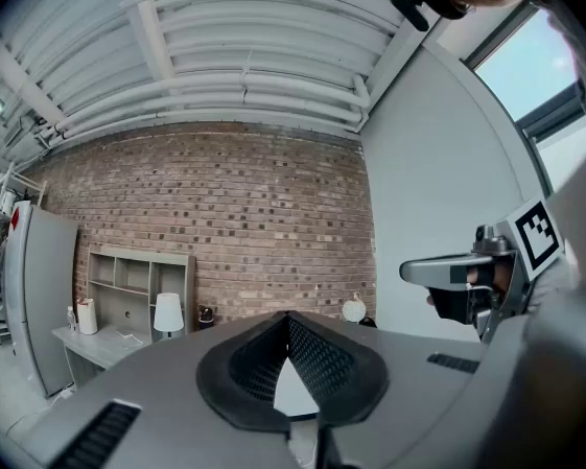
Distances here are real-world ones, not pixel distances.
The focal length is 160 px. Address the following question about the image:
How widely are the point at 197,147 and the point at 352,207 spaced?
4.513 ft

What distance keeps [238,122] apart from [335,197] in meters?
1.094

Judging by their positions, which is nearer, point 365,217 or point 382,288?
point 382,288

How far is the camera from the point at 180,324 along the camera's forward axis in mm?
630

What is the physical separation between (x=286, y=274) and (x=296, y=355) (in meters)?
0.989

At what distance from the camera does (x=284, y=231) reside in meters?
1.107

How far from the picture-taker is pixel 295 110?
3.762 ft

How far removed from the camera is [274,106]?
109.8 centimetres

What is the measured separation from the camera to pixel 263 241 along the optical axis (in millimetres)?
1062

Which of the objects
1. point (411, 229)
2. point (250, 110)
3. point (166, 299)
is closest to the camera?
point (166, 299)

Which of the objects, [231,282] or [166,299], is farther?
[231,282]

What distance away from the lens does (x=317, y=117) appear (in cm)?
120.7

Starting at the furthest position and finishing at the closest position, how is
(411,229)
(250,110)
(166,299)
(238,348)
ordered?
(250,110) → (411,229) → (166,299) → (238,348)

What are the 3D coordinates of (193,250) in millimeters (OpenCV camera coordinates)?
(-664, 104, 948)

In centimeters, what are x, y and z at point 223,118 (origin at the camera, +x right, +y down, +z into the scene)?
(-62.0, -105.4, 116.9)

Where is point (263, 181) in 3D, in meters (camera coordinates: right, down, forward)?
(-0.218, -0.403, 1.146)

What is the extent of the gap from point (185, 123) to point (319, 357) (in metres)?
1.795

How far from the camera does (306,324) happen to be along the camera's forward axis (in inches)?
3.27

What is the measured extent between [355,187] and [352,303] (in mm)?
969

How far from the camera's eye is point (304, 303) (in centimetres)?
104.2

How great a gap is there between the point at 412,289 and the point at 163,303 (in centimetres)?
143.9

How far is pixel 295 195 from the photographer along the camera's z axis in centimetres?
117.6
